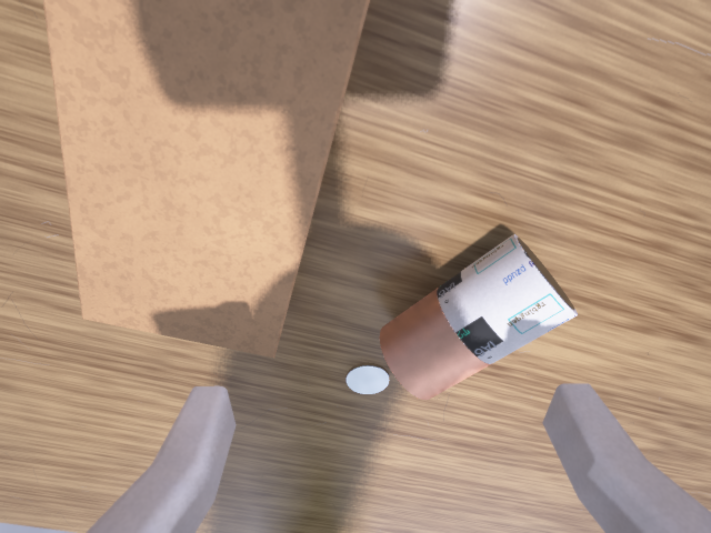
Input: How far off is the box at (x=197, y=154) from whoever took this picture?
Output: Roughly 4.1 inches from the viewpoint.
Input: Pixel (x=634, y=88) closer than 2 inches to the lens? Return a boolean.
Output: false
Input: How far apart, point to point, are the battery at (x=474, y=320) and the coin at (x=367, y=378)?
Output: The distance is about 2.9 inches.
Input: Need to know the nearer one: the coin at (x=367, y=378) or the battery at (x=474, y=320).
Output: The battery, it seems.
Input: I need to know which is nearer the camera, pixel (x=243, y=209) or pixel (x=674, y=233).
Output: Closer: pixel (x=243, y=209)
